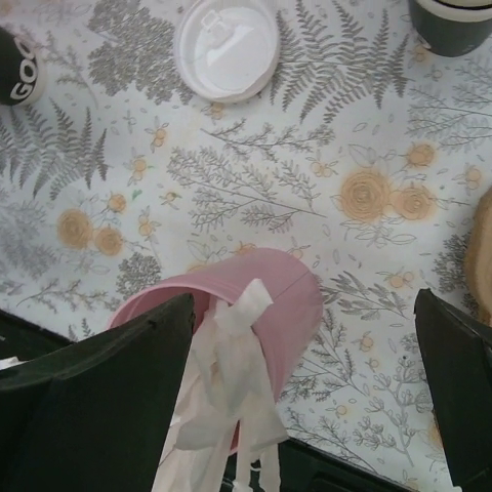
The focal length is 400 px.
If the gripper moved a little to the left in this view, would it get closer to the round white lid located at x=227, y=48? Yes
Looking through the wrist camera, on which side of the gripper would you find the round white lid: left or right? Left
